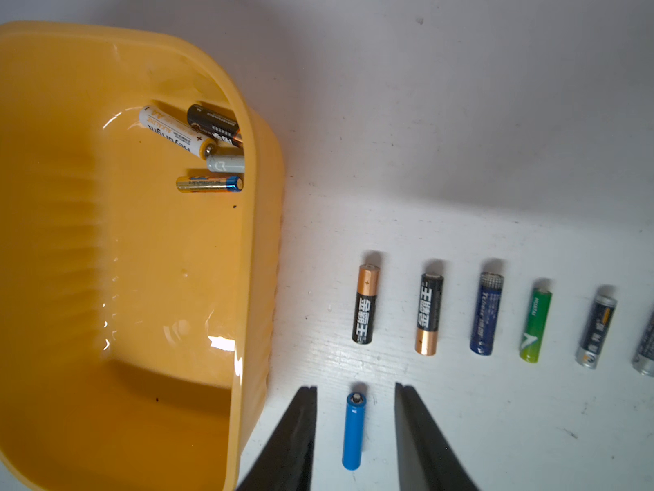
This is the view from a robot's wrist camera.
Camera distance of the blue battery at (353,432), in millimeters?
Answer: 190
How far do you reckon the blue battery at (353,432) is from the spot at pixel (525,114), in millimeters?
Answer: 218
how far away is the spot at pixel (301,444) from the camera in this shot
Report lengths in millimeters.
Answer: 79
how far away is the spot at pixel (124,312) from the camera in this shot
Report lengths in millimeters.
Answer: 229
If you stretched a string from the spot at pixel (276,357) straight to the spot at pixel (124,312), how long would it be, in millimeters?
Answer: 125
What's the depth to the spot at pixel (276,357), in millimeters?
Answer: 208
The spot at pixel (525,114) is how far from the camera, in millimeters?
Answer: 150
